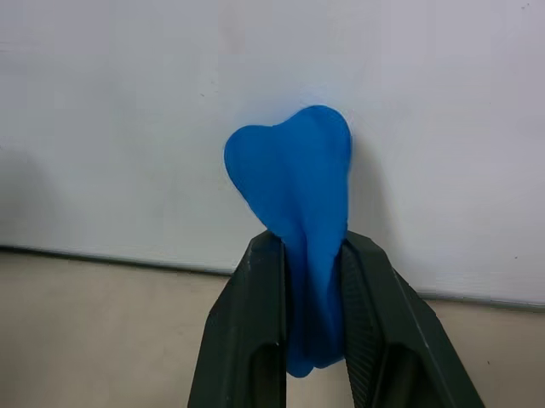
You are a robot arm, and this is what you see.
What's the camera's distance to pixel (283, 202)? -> 8.8 centimetres or so.
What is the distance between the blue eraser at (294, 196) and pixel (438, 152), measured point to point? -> Just about 5.2 centimetres.
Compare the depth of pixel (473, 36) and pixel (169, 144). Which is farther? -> It would be pixel (169, 144).
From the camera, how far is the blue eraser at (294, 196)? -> About 8.9 centimetres from the camera.
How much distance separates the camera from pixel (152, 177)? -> About 13.4 centimetres.
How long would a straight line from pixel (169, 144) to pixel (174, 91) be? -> About 2.0 centimetres, straight-line.
